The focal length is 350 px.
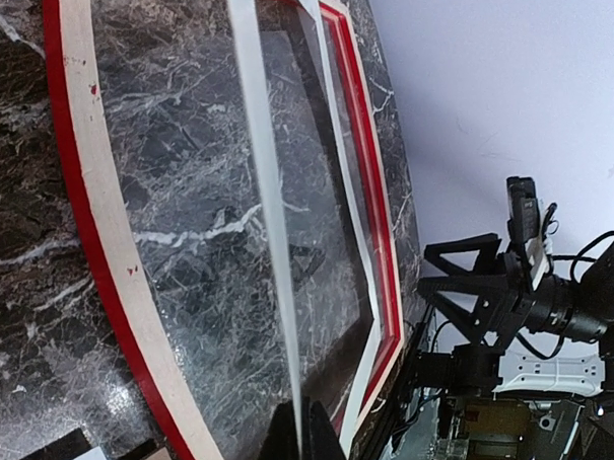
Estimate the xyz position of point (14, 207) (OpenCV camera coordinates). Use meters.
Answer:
(-0.112, -0.009, 0.100)

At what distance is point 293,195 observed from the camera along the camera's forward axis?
26.9 centimetres

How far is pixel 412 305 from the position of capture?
56.1 cm

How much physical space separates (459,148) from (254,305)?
1.732ft

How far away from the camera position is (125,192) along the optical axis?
0.480 ft

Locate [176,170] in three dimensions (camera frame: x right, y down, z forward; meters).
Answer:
(-0.069, -0.031, 0.173)

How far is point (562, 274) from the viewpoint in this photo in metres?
0.54

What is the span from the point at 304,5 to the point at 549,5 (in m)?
0.48

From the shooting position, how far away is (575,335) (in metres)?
0.26

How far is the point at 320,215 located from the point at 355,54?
199 mm

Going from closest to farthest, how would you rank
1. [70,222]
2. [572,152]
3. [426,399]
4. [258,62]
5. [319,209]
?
1. [70,222]
2. [258,62]
3. [319,209]
4. [572,152]
5. [426,399]

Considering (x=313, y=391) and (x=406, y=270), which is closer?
(x=313, y=391)

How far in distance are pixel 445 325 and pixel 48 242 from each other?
744 millimetres

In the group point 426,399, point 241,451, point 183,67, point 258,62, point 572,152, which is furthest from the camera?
point 426,399

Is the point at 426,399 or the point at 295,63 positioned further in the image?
the point at 426,399

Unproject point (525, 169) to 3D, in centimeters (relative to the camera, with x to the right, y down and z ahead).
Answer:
(40.2, -11.0, 54.9)

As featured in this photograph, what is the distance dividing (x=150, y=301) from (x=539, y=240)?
294 mm

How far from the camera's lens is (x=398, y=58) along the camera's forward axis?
581 millimetres

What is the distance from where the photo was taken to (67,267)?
0.393ft

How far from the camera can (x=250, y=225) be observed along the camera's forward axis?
0.732 ft

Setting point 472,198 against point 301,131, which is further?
point 472,198

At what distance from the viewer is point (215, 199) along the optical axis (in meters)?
0.20

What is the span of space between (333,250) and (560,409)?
0.90 metres
